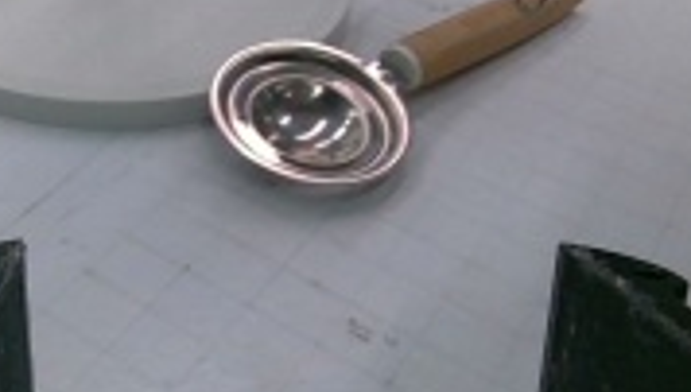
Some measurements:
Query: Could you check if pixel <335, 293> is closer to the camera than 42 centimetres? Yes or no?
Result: yes
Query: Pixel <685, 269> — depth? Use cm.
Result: about 29.7 centimetres
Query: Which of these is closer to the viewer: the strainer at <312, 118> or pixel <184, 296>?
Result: pixel <184, 296>
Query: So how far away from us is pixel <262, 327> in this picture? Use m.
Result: about 0.246 metres
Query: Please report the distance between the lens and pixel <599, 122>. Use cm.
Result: about 35.1 centimetres
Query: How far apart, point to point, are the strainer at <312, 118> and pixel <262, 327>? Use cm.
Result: about 9.0 centimetres
